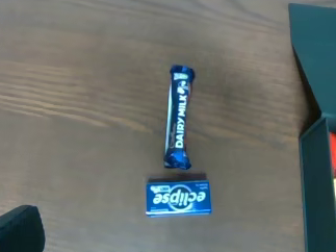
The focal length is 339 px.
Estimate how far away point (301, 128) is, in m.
0.476
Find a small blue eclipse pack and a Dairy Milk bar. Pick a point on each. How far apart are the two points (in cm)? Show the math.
Small blue eclipse pack: at (179, 198), depth ≈ 40.1 cm
Dairy Milk bar: at (180, 118), depth ≈ 43.5 cm
Offset across the image ≈ 9.4 cm
Depth offset = 43.5 − 40.1 = 3.4 cm
Distance = √(offset across the image² + depth offset²) = √(9.4² + 3.4²) = 10.0 cm
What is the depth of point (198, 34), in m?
0.529
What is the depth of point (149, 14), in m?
0.538
